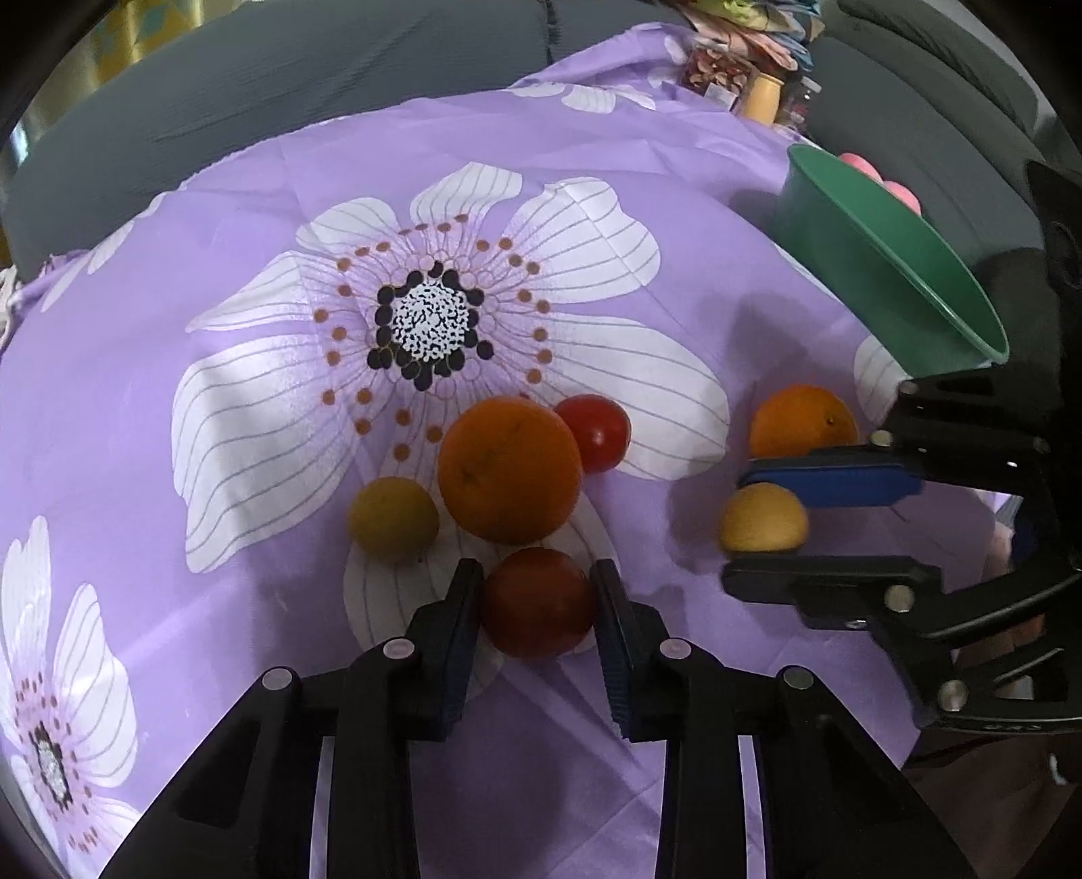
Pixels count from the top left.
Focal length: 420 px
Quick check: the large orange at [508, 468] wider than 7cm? no
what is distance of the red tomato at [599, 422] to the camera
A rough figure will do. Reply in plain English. Close to 13cm.
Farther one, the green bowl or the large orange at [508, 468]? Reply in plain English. That's the green bowl.
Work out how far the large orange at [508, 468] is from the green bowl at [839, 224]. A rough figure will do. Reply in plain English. Straight line: 21cm.
